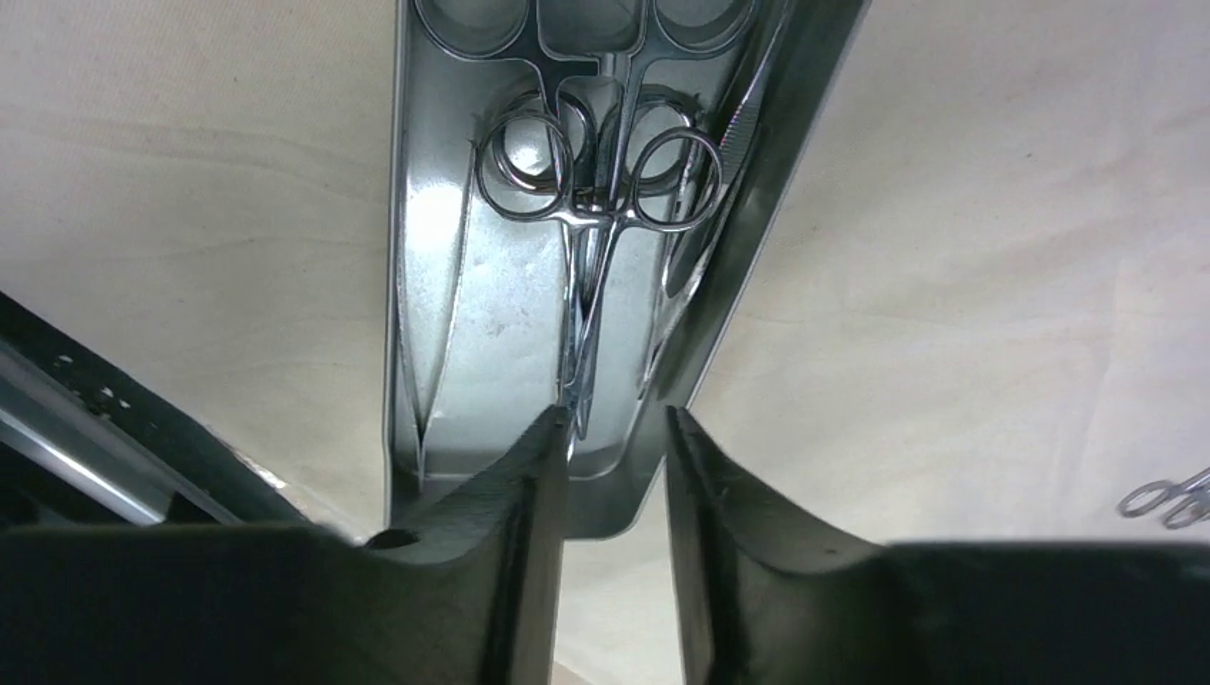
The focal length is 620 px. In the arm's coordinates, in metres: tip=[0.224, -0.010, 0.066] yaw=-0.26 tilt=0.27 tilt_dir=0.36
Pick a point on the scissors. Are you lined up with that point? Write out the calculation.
Scissors: pixel (1157, 493)
Where the gripper would land: (579, 302)
Offset right in the picture ≈ 0.334 m
Offset up in the picture ≈ -0.187 m
Picture right, in the arm's axes = (cos(yaw), sin(yaw)) = (cos(-0.26), sin(-0.26)) = (0.966, -0.257)
Picture up, in the arm's axes = (-sin(yaw), cos(yaw)) = (0.257, 0.966)
Move = offset right · picture right + offset up · picture up = 0.334 · (0.966, -0.257) + (-0.187) · (0.257, 0.966) = (0.275, -0.266) m
Goal = tip + move = (0.224, -0.010) + (0.275, -0.266) = (0.499, -0.276) m
Distance to move = √(0.275² + (-0.266)²) = 0.383 m
Lined up (within 0.02 m)? 0.383 ≥ 0.02, so no
